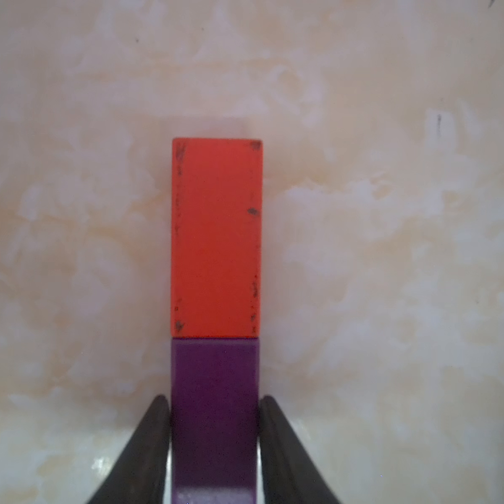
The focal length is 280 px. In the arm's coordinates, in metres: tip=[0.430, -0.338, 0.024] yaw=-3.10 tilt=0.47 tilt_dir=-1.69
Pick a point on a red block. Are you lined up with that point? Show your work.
Red block: at (216, 235)
Where the gripper would land: (214, 409)
Offset right in the picture ≈ 0.001 m
Offset up in the picture ≈ 0.054 m
Picture right, in the arm's axes = (cos(yaw), sin(yaw)) = (cos(-3.10), sin(-3.10)) = (-0.999, -0.042)
Picture up, in the arm's axes = (-sin(yaw), cos(yaw)) = (0.042, -0.999)
Move = offset right · picture right + offset up · picture up = 0.001 · (-0.999, -0.042) + 0.054 · (0.042, -0.999) = (0.001, -0.054) m
Target = tip + move = (0.430, -0.338) + (0.001, -0.054) = (0.431, -0.392) m
Length of the move = √(0.001² + (-0.054)²) = 0.054 m
Lined up (within 0.02 m)? 0.054 ≥ 0.02, so no
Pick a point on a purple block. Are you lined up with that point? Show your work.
Purple block: at (214, 371)
Where the gripper would land: (214, 409)
Offset right in the picture ≈ 0.001 m
Offset up in the picture ≈ 0.014 m
Picture right, in the arm's axes = (cos(yaw), sin(yaw)) = (cos(-3.10), sin(-3.10)) = (-0.999, -0.042)
Picture up, in the arm's axes = (-sin(yaw), cos(yaw)) = (0.042, -0.999)
Move = offset right · picture right + offset up · picture up = 0.001 · (-0.999, -0.042) + 0.014 · (0.042, -0.999) = (0.000, -0.014) m
Target = tip + move = (0.430, -0.338) + (0.000, -0.014) = (0.430, -0.352) m
Length of the move = √(0.000² + (-0.014)²) = 0.014 m
Lined up (within 0.02 m)? 0.014 < 0.02, so yes
